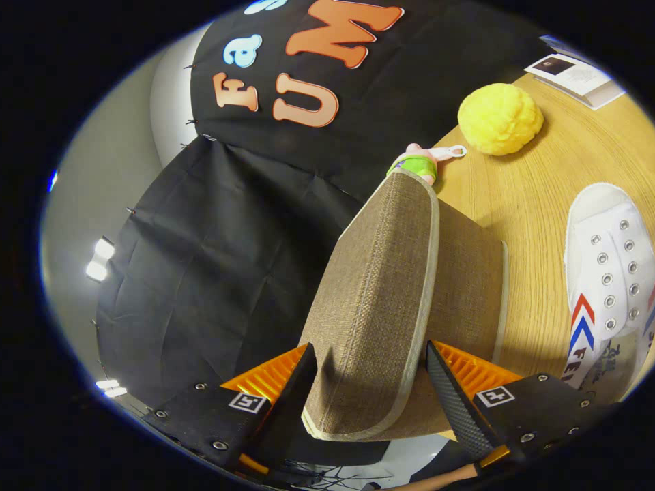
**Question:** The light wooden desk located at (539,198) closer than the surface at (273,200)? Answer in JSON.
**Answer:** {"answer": true}

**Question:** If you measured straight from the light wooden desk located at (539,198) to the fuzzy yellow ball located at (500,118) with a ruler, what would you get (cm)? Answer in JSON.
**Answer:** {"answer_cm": 13.7}

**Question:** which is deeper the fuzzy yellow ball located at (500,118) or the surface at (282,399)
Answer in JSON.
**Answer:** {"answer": "fuzzy yellow ball located at (500,118)"}

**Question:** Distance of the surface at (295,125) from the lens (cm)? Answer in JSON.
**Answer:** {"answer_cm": 89.3}

